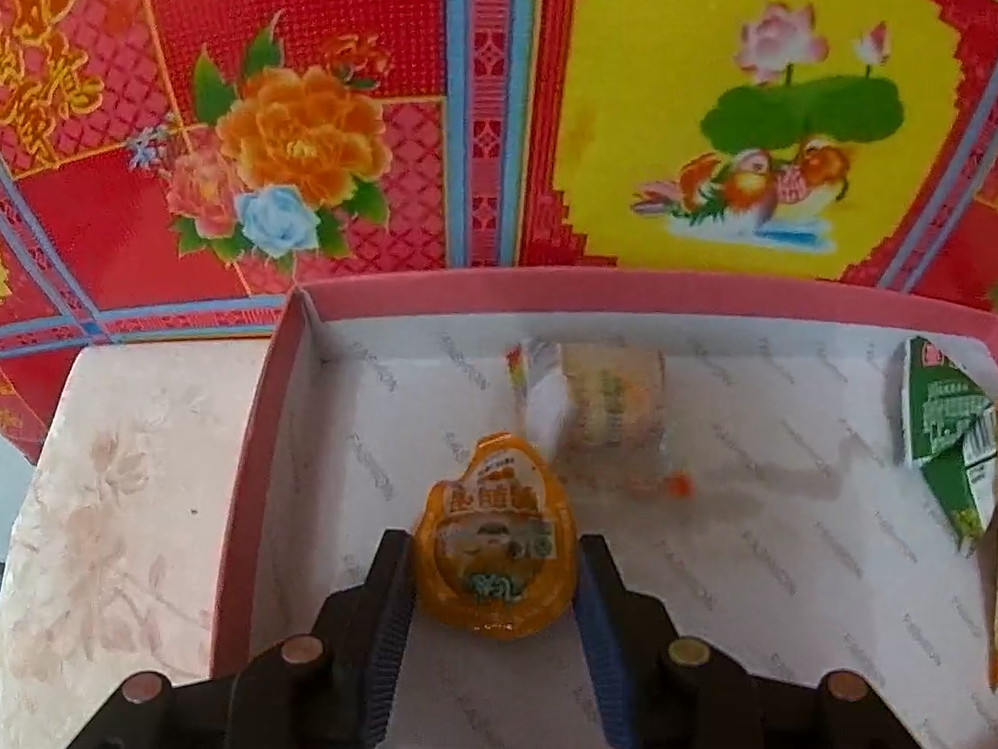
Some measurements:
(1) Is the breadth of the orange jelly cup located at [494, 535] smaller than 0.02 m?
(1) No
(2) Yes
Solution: 1
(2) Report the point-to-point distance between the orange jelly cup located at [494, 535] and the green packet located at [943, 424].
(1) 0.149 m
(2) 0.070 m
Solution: 1
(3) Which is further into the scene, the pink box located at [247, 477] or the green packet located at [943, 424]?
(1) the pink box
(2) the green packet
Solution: 2
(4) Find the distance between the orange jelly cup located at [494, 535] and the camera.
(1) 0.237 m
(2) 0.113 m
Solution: 2
